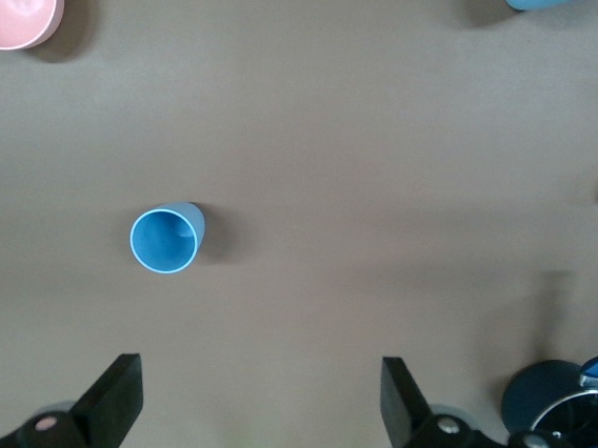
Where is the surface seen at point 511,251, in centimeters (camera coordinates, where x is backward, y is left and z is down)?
(-59.8, -31.0, 4.1)

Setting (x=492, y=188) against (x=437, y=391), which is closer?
(x=492, y=188)

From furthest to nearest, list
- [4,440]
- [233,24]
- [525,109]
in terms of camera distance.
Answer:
[525,109], [233,24], [4,440]

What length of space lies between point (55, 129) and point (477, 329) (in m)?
0.675

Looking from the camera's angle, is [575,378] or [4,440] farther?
[575,378]

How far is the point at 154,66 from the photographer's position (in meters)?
0.522

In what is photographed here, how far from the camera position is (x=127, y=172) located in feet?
1.822

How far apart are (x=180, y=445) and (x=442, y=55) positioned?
71.5cm

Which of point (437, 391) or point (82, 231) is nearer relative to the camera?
point (82, 231)

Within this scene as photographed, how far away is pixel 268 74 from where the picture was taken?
52.8 cm

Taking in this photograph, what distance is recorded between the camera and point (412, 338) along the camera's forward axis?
2.065ft

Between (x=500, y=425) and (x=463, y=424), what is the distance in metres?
0.697

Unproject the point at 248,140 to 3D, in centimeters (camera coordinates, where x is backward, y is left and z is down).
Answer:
(-54.9, 6.8, -11.3)

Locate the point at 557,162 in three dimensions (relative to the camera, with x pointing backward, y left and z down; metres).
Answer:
(-0.567, -0.359, -0.086)

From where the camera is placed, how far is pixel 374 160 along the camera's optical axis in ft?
1.837

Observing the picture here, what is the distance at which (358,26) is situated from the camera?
0.517 metres

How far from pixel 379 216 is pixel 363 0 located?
28.3 cm

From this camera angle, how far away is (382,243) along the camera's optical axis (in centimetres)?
59.0

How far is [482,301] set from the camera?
0.617 meters

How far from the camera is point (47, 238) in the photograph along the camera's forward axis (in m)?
0.576

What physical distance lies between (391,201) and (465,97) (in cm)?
16.9

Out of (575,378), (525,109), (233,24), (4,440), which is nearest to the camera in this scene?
(4,440)

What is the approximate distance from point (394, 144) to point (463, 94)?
11.2 centimetres
